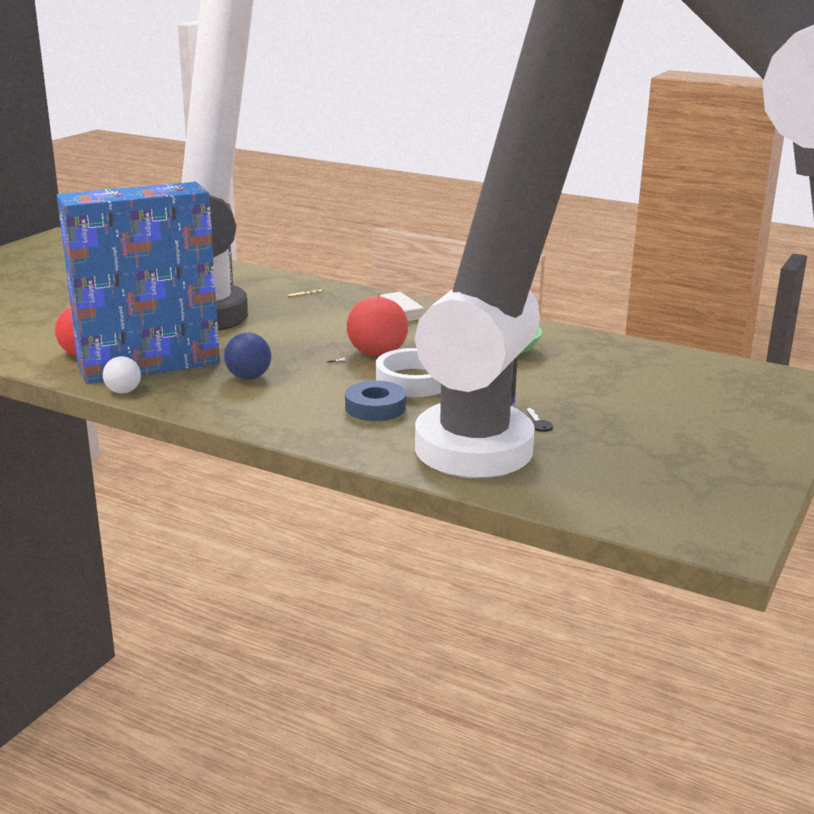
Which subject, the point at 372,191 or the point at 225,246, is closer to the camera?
the point at 225,246

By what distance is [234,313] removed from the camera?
1.496 m

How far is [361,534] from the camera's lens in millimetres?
2778

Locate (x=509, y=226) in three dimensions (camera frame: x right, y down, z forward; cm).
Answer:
(9.4, -16.6, 103.0)

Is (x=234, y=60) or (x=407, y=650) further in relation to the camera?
(x=407, y=650)

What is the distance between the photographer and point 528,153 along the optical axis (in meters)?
0.994

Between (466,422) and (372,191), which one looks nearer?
(466,422)

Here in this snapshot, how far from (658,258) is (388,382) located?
254.5 centimetres

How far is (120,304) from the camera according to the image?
1308 mm

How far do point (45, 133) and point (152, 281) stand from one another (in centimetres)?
69.8

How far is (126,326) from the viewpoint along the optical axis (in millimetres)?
1322

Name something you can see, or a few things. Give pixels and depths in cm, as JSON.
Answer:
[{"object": "ball", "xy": [121, 374], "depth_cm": 128.2}]

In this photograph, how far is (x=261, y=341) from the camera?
4.356 feet

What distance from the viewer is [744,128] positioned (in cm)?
337.3

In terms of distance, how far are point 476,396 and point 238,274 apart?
703 mm

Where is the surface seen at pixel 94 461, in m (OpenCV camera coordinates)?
(-0.869, 0.153, 3.108)

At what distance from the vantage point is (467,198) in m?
5.769

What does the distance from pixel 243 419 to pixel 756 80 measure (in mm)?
2703
